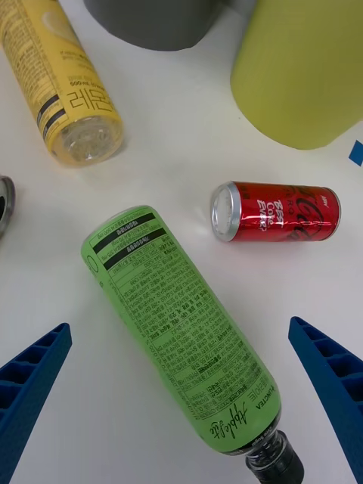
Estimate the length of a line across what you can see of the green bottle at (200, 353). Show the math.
Physical size ≈ 5.9 cm
Opposite edges: (162, 380), (238, 329)
Size in pixels = √((238 - 162)² + (380 - 329)²) = 92 px
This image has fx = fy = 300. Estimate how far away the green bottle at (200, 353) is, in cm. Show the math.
Depth = focal length · physical size / size in pixels = 300 · 5.9 / 92 = 19.2 cm
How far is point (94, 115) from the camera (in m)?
0.213
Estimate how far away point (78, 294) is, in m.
0.229
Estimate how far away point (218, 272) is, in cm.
26.6
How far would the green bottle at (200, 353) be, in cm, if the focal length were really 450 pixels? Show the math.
Depth = focal length · physical size / size in pixels = 450 · 5.9 / 92 = 28.9 cm
